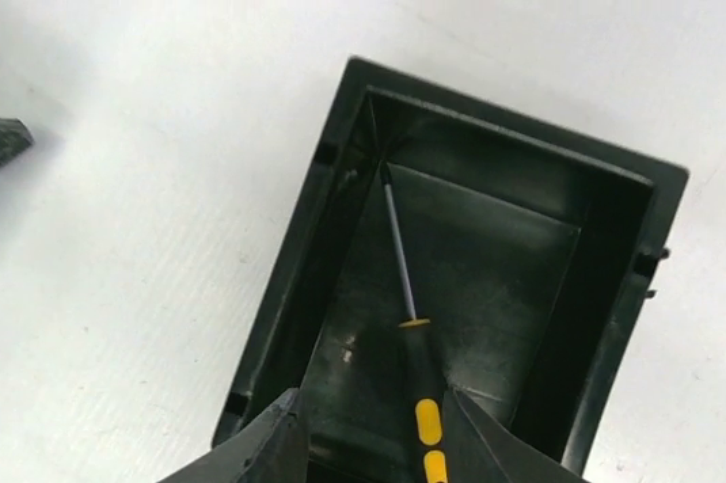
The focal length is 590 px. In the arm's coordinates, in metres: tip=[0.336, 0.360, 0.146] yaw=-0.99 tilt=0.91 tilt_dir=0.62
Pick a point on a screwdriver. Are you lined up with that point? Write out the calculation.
Screwdriver: at (422, 373)
Going straight down, the gripper lands at: (393, 378)
Gap right in the picture ≈ 0.013 m
Gap up in the picture ≈ 0.002 m
Picture right, in the arm's axes = (cos(yaw), sin(yaw)) = (cos(-0.99), sin(-0.99)) = (0.549, -0.836)
Picture up, in the arm's axes = (-sin(yaw), cos(yaw)) = (0.836, 0.549)
Move = gap right × picture right + gap up × picture up = 0.013 × (0.549, -0.836) + 0.002 × (0.836, 0.549) = (0.009, -0.010) m
New position = tip + move = (0.336, 0.360) + (0.009, -0.010) = (0.345, 0.350) m
Distance to move = √(0.009² + (-0.010)²) = 0.013 m
Lined up (within 0.02 m)? 0.013 < 0.02, so yes
